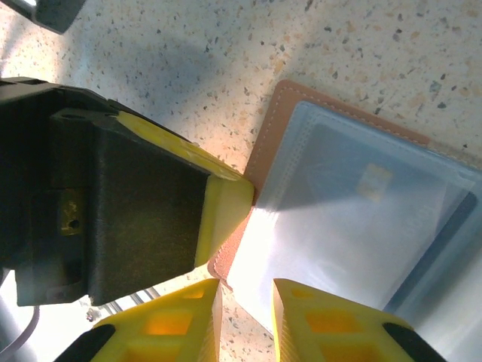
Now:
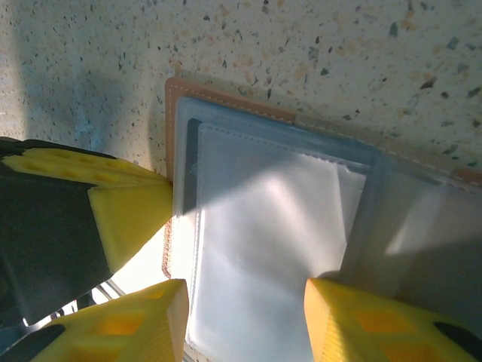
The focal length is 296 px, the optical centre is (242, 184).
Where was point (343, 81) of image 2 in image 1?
[459, 118]
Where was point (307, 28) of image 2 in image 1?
[436, 64]
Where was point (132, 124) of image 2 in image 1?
[204, 108]
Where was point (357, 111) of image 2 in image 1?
[465, 145]
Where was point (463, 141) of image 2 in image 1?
out of view
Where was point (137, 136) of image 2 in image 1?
[206, 120]
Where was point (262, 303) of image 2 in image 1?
hidden
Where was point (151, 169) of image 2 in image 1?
[215, 154]
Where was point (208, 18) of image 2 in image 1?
[329, 29]
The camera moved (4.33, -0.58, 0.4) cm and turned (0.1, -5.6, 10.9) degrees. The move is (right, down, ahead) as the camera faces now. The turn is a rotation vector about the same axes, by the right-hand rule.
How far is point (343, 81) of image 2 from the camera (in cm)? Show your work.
Match in image 1: (459, 118)
Lens distortion: small
Without the rotation = (459, 118) rotated by (-0.1, 5.6, -10.9) degrees = (488, 67)
Disparity in x = 488 - 343 = 145 px
Pixels from centre = 488 - 242 = 246 px
Depth = (focal length · move right - pixels from centre · move ahead) / disparity = (296 · 4.33 - 246 · 0.4) / 145 = (1281.68 - 98.4) / 145 = 1183.28 / 145 = 8.2 cm
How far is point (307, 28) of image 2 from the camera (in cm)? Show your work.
Match in image 1: (436, 64)
Lens distortion: small
Without the rotation = (436, 64) rotated by (-0.1, 5.6, -10.9) degrees = (451, 17)
Disparity in x = 451 - 307 = 144 px
Pixels from centre = 451 - 242 = 209 px
Depth = (focal length · move right - pixels from centre · move ahead) / disparity = (296 · 4.33 - 209 · 0.4) / 144 = (1281.68 - 83.6) / 144 = 1198.08 / 144 = 8.3 cm
